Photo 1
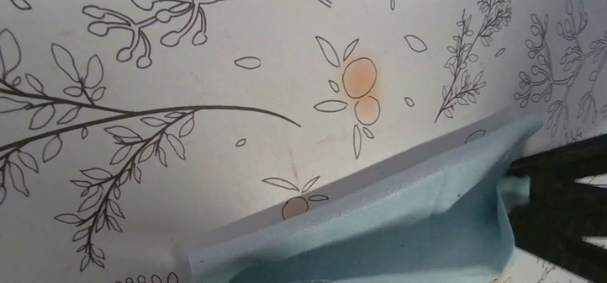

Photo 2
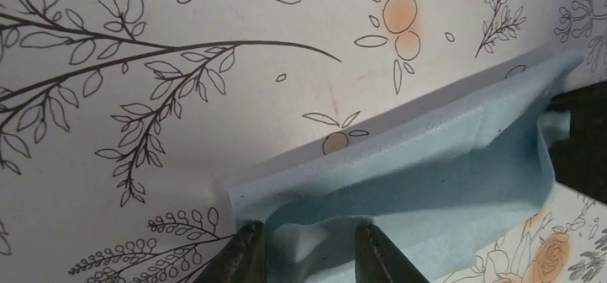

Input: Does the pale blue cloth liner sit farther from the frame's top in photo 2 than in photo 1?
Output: no
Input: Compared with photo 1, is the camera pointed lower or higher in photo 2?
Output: lower
